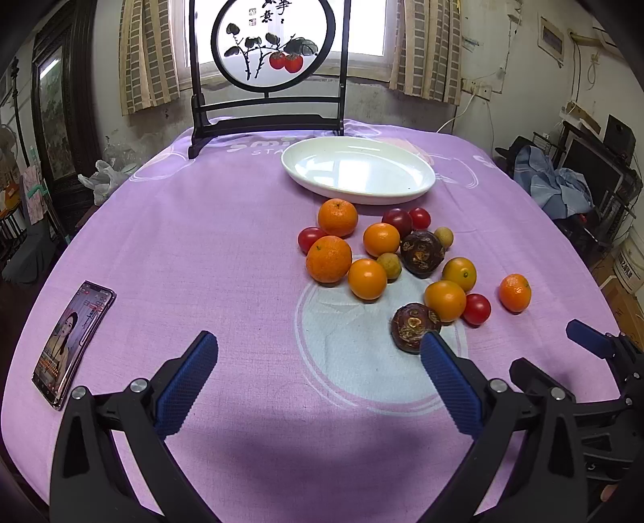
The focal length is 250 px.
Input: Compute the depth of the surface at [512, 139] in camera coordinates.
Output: ~0.978 m.
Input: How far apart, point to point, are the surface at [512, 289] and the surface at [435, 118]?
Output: ~1.167 m.
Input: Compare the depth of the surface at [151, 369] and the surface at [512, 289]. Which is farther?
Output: The surface at [512, 289].
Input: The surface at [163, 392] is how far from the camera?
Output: ~0.063 m.
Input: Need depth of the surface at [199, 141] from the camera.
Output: ~0.493 m.
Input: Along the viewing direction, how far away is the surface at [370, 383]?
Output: ~0.169 m.
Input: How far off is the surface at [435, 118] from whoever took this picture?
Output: ~0.994 m.
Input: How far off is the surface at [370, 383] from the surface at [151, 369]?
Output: ~0.182 m.
